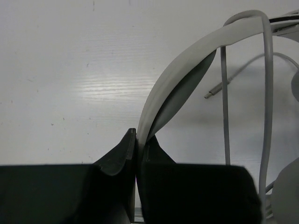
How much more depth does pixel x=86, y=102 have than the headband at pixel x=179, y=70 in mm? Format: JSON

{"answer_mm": 241}

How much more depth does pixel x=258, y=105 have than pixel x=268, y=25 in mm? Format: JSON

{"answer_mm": 223}

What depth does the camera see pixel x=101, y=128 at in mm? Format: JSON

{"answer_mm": 341}

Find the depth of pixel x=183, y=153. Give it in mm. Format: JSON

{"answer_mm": 334}

